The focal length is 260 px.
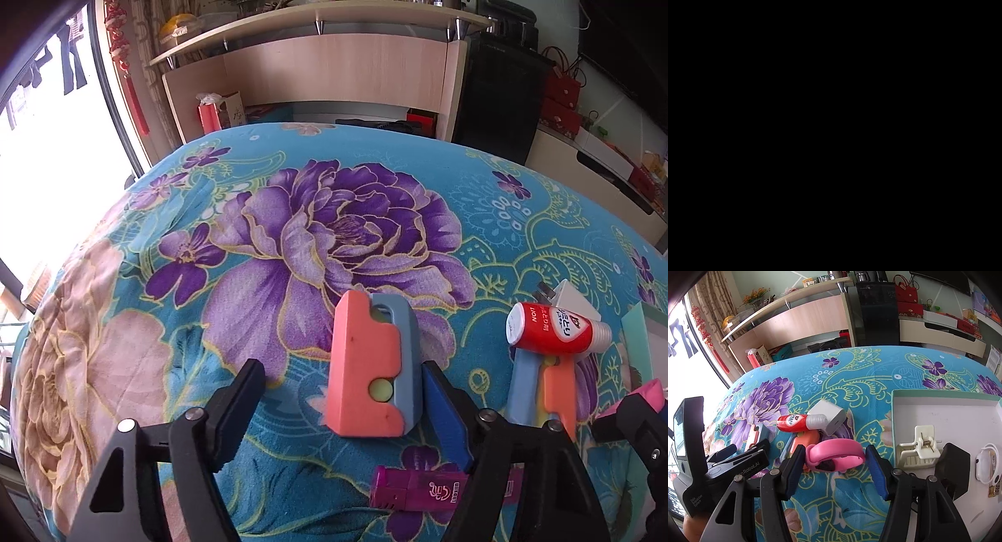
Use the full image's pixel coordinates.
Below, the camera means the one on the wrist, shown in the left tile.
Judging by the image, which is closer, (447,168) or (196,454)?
(196,454)

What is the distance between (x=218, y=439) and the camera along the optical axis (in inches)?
2.51

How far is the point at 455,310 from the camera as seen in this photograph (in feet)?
0.453

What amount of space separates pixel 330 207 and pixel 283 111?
4.854 ft

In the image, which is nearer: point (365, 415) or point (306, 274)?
point (365, 415)

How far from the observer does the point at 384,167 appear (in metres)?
0.223

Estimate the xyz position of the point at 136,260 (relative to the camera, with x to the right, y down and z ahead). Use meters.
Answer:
(-0.160, -0.027, 0.156)

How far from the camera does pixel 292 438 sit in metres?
0.103

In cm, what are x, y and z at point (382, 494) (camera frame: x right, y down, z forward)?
(1.7, 8.1, 7.9)

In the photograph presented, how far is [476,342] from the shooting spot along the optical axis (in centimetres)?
12.7

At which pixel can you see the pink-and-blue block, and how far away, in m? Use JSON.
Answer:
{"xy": [372, 367], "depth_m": 0.103}

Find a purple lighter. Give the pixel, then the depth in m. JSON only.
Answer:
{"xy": [417, 488], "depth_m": 0.079}

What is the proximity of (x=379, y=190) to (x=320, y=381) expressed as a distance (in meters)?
0.159

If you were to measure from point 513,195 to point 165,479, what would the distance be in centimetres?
34.4

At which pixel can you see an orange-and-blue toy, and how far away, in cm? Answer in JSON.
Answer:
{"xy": [539, 388], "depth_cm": 9.5}

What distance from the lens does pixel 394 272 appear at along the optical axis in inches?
6.09

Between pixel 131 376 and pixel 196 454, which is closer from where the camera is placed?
pixel 196 454

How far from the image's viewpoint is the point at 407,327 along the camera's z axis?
11.3 cm

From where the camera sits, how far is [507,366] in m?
0.118

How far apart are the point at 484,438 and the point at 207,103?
136.6 cm
